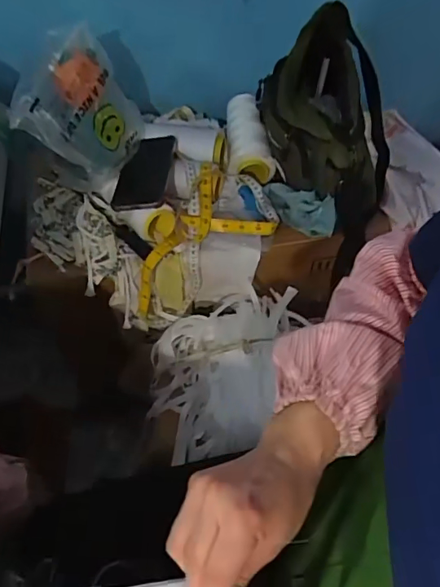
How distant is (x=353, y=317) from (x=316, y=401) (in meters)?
0.080

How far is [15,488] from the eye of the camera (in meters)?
0.519

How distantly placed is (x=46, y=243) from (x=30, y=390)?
442 millimetres

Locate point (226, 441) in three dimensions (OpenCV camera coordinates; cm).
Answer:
(0.8, 20.0, 64.8)

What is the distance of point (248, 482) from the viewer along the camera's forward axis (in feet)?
1.028

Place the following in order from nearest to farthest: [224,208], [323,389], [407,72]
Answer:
[323,389] → [224,208] → [407,72]

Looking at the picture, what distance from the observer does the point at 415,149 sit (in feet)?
2.725

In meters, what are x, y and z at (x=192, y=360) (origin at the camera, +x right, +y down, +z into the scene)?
(-0.040, 0.098, 0.701)

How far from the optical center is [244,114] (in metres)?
0.813

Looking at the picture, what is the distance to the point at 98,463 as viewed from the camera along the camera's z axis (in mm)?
1093

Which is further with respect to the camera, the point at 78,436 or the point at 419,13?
the point at 78,436

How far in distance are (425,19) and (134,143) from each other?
24.19 inches

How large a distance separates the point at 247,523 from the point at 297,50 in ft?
2.163

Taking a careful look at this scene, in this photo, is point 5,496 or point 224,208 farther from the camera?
point 224,208

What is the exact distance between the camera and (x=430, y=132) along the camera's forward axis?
112.5 centimetres

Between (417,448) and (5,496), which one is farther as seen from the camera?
(5,496)

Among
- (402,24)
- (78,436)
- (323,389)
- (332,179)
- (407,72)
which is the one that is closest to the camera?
(323,389)

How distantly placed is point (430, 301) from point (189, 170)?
532 mm

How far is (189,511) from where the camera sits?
1.045 feet

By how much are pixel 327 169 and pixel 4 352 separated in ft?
2.502

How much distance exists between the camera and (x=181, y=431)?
0.674 meters

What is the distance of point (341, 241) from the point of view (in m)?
0.755

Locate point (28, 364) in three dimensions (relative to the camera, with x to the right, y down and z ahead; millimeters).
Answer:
(-414, 155, 1039)
